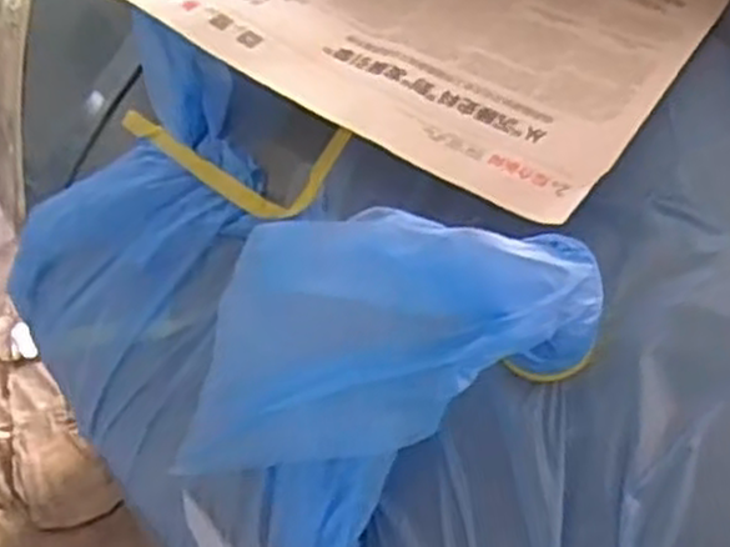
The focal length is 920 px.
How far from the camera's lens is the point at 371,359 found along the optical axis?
0.507m

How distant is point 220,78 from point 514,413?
1.122 ft

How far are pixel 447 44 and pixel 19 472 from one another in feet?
4.043

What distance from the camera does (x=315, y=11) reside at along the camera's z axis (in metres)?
0.688

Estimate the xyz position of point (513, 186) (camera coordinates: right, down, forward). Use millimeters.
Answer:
(94, -53, 570)

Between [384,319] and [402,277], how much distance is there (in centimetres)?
2.6

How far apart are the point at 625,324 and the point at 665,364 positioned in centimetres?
3.4

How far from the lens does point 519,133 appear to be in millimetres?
594

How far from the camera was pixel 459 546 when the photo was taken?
0.550 meters

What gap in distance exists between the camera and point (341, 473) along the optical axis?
566 mm

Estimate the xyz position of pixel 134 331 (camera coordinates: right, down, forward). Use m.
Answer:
(-0.165, 0.044, 0.697)

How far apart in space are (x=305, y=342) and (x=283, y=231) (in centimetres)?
6.5

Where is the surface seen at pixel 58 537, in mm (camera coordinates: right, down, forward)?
(-486, 428, 1518)

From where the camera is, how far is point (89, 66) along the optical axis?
2.968ft

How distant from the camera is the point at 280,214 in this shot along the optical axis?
66.3cm

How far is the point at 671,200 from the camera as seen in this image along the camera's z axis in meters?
0.574

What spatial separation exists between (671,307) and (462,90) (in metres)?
0.204

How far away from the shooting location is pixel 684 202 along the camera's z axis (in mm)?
572
